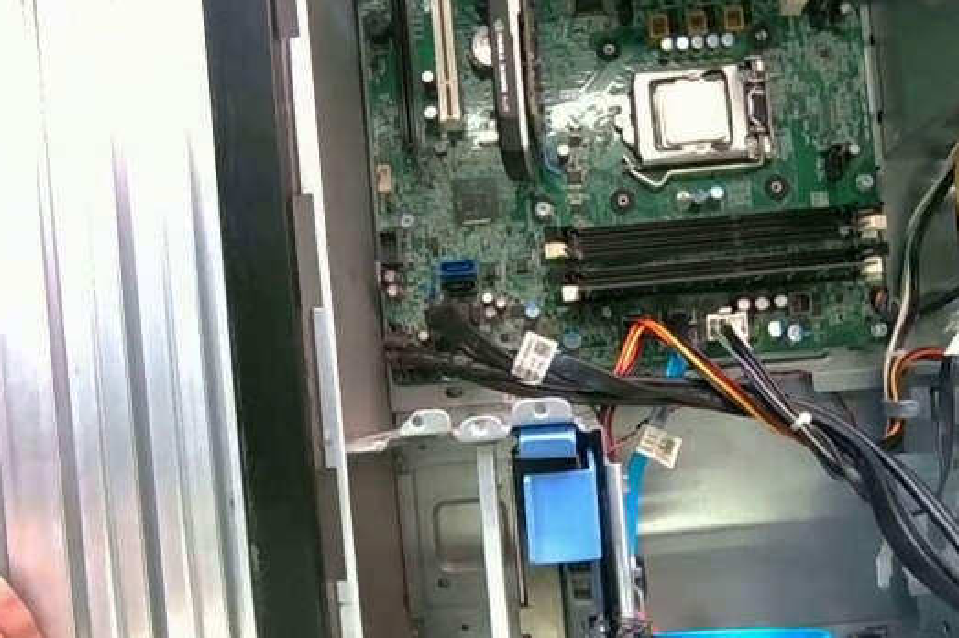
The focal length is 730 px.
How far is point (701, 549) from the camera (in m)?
0.369
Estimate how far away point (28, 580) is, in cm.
36.8
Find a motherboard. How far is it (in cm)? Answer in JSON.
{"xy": [624, 129], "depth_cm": 35.1}
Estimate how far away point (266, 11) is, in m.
0.195
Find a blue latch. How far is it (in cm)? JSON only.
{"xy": [562, 497], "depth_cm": 21.2}
